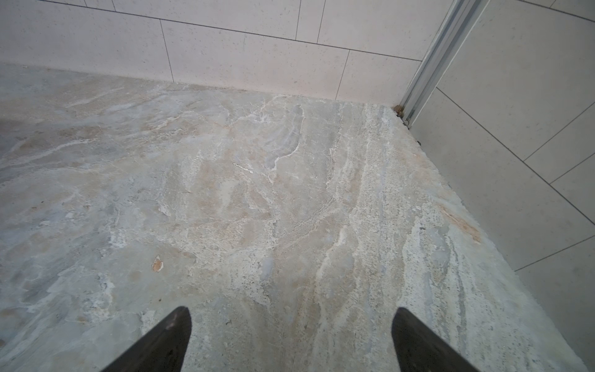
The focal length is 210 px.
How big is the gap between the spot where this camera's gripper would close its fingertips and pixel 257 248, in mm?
93

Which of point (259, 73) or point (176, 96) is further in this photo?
point (259, 73)

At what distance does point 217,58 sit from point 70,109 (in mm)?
214

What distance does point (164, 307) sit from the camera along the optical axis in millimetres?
146

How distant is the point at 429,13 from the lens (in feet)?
1.13

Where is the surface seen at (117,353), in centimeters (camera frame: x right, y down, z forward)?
(-10.7, 9.2, 12.7)

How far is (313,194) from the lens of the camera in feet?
0.75

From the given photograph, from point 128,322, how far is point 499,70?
1.573 ft

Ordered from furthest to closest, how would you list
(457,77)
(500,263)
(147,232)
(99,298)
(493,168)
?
(457,77) → (493,168) → (500,263) → (147,232) → (99,298)

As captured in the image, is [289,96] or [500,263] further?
[289,96]

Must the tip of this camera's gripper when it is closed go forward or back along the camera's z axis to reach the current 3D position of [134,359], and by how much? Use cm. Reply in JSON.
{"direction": "back", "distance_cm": 3.1}

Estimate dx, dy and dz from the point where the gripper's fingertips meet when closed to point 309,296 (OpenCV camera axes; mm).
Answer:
(13, 26, 67)

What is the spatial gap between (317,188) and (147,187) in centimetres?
17.6

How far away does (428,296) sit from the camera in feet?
0.57

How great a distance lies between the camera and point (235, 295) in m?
0.16

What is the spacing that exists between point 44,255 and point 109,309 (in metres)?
0.07

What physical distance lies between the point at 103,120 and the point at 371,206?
34.9 centimetres

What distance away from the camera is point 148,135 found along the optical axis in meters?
0.26

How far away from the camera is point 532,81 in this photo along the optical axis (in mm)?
250

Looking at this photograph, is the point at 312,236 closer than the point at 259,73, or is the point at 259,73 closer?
the point at 312,236

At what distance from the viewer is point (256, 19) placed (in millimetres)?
326

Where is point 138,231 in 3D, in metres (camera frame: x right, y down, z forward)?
(-0.132, 0.032, 0.180)

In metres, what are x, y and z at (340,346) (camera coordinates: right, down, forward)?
(0.034, 0.100, 0.145)

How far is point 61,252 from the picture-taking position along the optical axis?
0.16 m

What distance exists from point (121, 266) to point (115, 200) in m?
0.07

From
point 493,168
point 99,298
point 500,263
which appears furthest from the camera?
point 493,168

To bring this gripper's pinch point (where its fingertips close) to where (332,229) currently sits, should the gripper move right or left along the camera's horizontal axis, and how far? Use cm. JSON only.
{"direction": "right", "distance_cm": 3.9}
